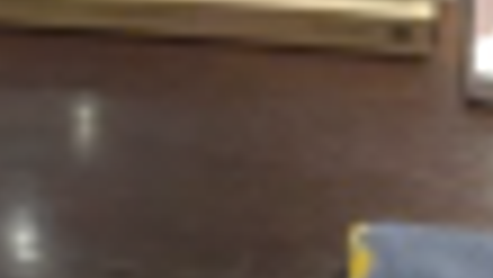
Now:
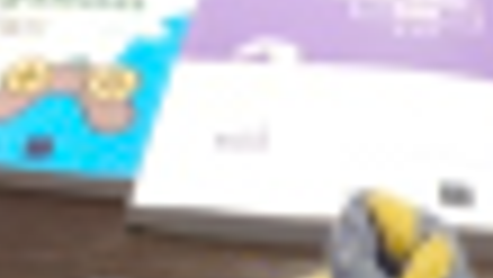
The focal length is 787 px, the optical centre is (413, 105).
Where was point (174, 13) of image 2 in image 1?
out of view
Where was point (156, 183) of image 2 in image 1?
out of view
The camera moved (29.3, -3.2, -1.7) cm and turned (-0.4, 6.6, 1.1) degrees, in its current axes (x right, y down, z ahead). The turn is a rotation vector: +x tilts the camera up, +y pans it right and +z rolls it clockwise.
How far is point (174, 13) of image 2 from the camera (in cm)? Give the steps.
In image 1: out of view, so can't triangulate
Estimated depth ≈ 43.4 cm
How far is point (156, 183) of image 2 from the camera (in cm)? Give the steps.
In image 1: out of view, so can't triangulate
Estimated depth ≈ 33.2 cm
